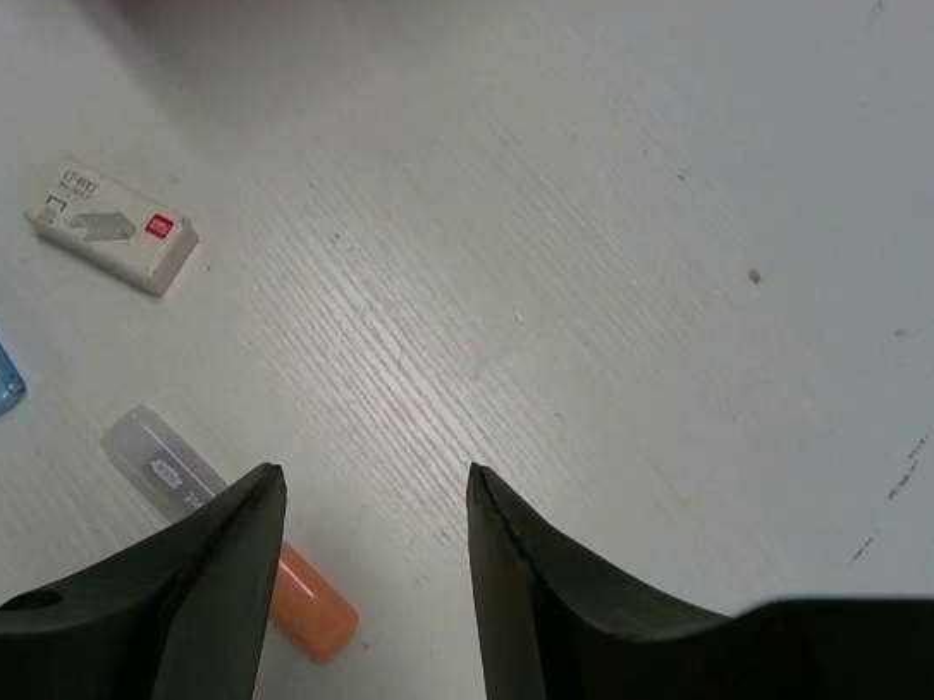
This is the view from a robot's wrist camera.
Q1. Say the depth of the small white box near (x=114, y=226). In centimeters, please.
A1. 25.4 centimeters

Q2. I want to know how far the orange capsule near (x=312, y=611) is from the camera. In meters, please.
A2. 0.243 meters

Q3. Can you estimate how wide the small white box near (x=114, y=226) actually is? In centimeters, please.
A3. 3.2 centimeters

